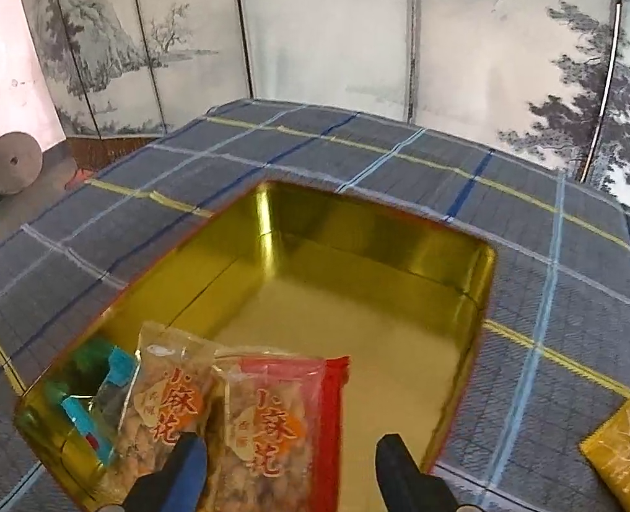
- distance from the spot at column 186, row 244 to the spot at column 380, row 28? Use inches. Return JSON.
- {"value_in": 36.0}
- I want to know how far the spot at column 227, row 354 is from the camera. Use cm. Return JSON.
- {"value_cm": 18.1}
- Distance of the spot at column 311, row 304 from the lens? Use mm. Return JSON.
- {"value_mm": 246}
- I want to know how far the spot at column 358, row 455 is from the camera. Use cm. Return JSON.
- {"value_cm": 16.5}
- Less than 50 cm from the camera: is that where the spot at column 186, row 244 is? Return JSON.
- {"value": true}
